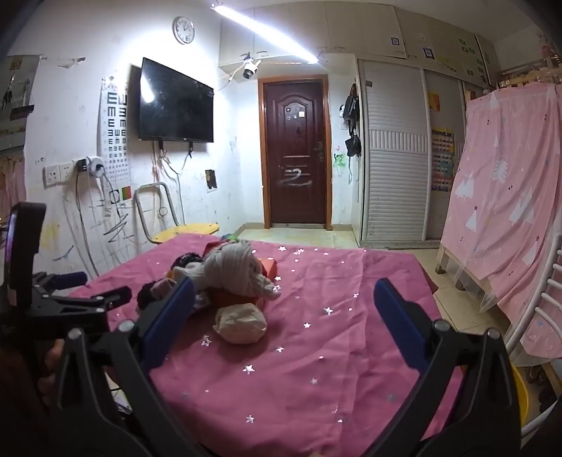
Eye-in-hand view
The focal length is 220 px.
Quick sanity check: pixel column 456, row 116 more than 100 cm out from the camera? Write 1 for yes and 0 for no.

1

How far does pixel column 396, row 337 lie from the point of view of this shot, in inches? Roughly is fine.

approximately 3 in

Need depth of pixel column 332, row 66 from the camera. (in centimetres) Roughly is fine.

approximately 196 cm

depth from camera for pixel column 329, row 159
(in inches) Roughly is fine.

approximately 101 in

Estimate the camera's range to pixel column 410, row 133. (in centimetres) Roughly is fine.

approximately 176 cm

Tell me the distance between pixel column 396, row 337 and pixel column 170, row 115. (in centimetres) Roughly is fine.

approximately 162 cm

